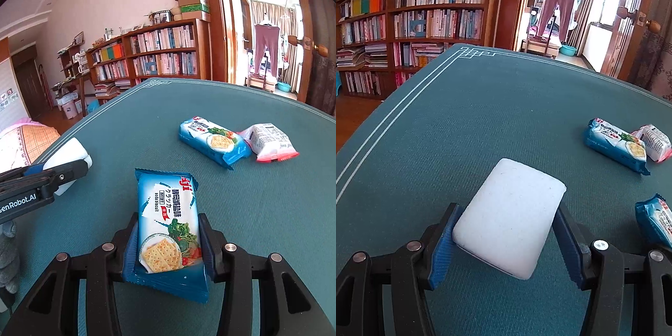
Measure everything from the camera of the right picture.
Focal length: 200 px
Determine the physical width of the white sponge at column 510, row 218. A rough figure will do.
4 cm
